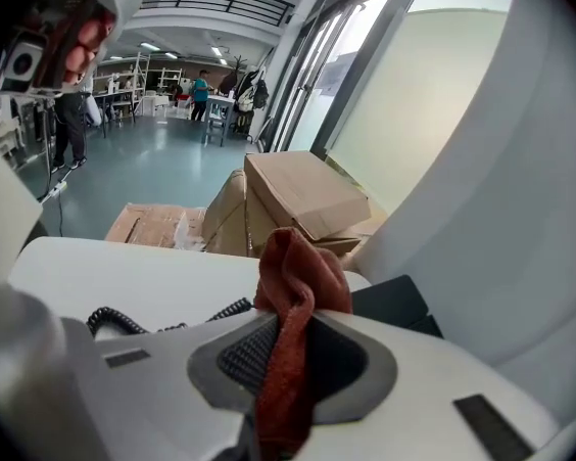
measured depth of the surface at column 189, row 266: 16.2 cm.
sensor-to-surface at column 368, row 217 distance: 28.6 cm.
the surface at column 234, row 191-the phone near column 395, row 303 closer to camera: The phone near column 395, row 303.
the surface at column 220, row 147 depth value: 210.8 cm.
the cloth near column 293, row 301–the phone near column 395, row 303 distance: 9.6 cm.
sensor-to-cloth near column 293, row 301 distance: 9.9 cm.
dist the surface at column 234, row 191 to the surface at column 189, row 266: 30.0 cm.
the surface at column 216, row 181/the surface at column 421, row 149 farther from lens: The surface at column 216, row 181.
